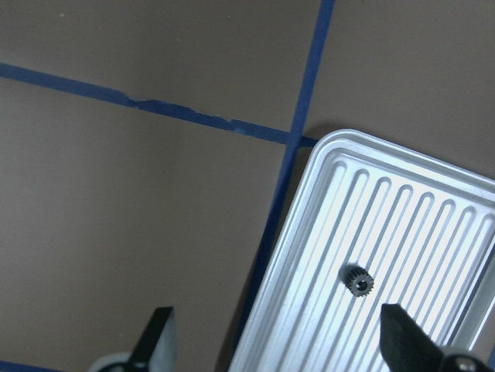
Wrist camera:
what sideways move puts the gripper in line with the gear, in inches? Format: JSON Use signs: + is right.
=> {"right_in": 3.0}
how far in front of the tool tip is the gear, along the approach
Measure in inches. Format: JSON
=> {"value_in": 5.0}
